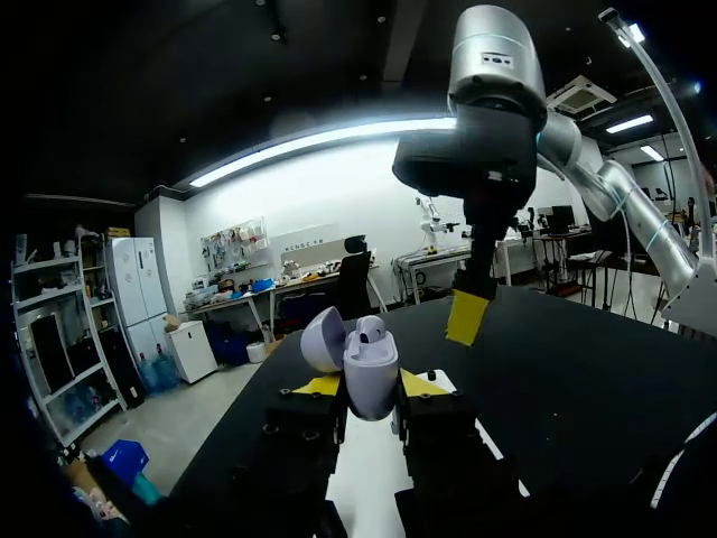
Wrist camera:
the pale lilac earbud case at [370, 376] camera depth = 0.09m
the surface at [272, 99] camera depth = 2.09m
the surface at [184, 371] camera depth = 1.78m
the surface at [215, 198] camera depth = 2.89m
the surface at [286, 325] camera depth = 2.61m
